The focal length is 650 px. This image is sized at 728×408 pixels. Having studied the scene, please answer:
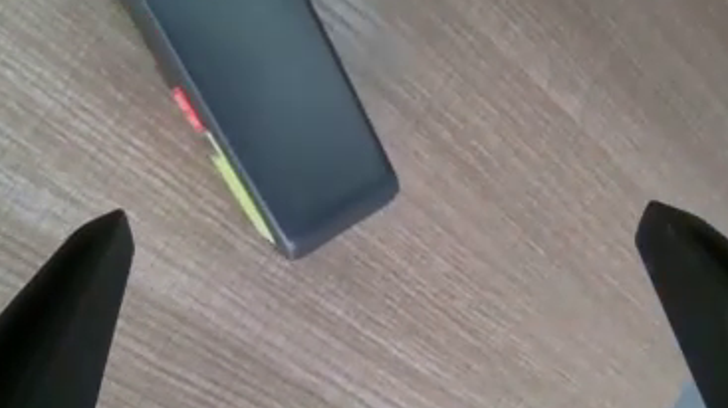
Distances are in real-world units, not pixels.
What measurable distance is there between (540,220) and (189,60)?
0.496 ft

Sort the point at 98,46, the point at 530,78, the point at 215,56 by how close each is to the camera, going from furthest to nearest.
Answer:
the point at 530,78 → the point at 98,46 → the point at 215,56

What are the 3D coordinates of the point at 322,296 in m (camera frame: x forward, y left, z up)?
(0.220, 0.014, -0.032)

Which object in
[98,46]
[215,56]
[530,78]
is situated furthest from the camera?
[530,78]

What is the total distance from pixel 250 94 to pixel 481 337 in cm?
14.3

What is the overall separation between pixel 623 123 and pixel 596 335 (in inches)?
3.30

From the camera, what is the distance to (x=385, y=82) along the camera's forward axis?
0.216 m

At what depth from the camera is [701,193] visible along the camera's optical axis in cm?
26.7

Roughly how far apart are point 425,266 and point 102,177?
11.2 centimetres

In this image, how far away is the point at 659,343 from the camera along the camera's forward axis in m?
0.273

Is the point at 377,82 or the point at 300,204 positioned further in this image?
the point at 377,82

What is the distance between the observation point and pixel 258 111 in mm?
145

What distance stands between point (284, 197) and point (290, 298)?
0.245 ft

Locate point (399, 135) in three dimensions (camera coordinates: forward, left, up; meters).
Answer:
(0.221, -0.012, 0.022)

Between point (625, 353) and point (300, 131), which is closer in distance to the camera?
point (300, 131)

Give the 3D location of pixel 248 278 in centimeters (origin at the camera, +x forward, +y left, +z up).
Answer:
(21.1, 3.8, -2.5)

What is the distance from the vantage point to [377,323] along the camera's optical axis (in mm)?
228

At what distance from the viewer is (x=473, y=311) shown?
0.241 meters

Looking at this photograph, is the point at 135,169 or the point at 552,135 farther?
the point at 552,135

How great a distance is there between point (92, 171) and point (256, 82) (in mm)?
75

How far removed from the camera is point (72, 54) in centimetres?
18.4

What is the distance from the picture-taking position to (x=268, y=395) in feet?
0.718

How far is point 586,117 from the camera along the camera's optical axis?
244mm
